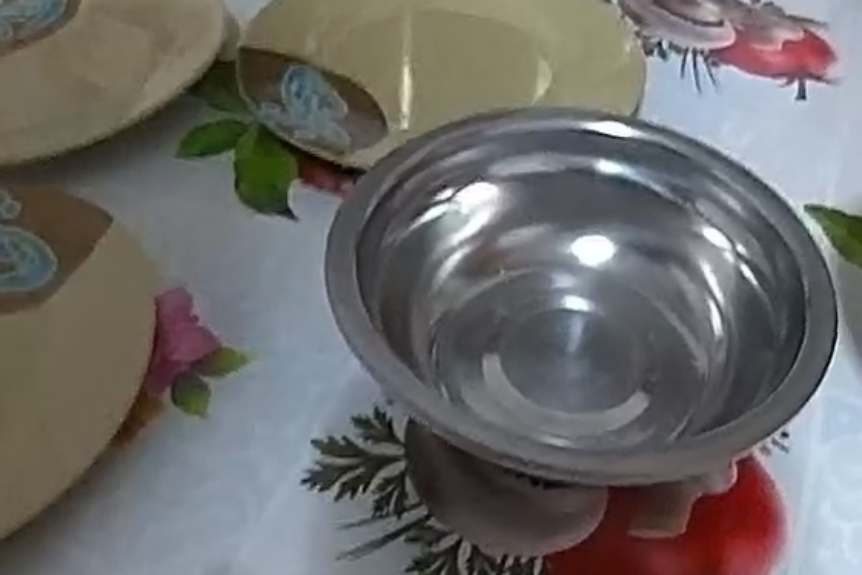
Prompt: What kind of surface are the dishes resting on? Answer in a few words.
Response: A table with a patterned cloth

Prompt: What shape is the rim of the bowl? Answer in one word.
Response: Round

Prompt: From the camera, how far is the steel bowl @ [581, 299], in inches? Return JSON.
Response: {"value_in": 10.8}

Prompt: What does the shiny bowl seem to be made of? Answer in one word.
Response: Metal

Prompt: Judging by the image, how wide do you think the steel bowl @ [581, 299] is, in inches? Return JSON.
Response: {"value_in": 5.0}

